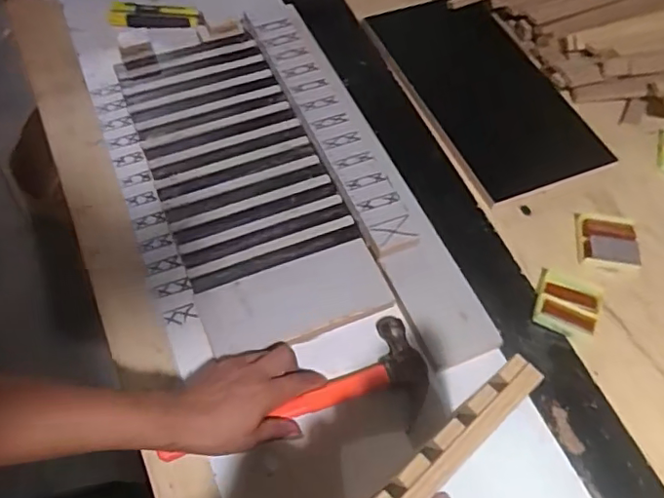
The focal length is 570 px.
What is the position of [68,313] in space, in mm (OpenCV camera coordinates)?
(-659, 161, 1385)

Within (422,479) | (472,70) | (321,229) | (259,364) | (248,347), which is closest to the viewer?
(422,479)

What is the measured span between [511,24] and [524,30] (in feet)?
0.07

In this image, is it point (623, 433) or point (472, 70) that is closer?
point (623, 433)

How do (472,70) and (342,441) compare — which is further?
(472,70)

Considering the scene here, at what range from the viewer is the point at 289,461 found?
0.50 m

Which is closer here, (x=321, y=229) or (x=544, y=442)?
(x=544, y=442)

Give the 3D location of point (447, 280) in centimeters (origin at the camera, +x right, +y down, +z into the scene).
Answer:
(11.5, 3.2, 57.5)

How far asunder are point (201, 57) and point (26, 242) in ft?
2.88

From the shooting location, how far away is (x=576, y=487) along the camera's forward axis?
496 mm

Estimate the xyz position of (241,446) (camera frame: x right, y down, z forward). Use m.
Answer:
(-0.075, 0.163, 0.457)

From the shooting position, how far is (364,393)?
1.710 feet

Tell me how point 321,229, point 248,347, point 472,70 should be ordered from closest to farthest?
point 248,347
point 321,229
point 472,70

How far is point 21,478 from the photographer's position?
70.3cm

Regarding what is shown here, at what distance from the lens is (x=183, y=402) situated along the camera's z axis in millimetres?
447

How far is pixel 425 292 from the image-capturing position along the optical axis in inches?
22.70

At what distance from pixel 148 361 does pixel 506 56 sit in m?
0.65

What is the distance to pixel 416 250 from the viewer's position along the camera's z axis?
1.941ft

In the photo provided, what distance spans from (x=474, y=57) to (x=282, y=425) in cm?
61.6

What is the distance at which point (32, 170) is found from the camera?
1315 millimetres

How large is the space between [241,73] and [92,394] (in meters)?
0.46

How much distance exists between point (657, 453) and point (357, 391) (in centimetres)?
28.9

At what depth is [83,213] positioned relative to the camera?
636 mm
